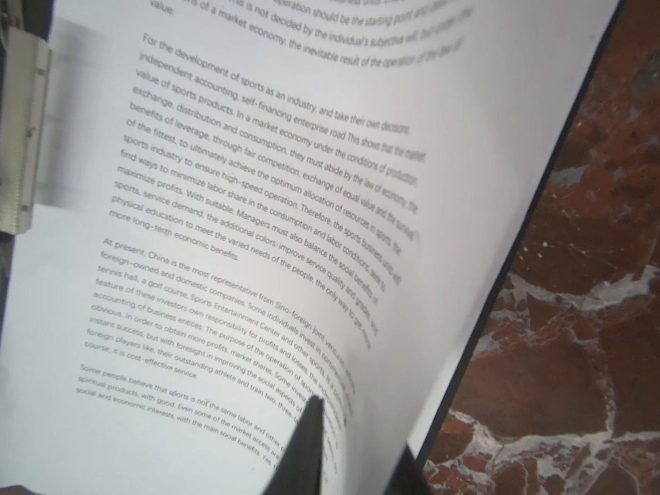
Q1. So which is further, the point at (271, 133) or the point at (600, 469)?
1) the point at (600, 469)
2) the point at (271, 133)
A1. 1)

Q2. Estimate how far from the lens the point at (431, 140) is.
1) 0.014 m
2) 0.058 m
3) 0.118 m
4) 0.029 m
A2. 3)

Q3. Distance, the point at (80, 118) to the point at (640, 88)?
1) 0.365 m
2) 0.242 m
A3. 2)

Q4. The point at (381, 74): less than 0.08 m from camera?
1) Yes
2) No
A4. 2)

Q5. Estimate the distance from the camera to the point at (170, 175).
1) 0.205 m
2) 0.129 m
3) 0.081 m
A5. 2)

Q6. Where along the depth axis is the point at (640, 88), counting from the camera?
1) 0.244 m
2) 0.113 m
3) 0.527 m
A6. 2)

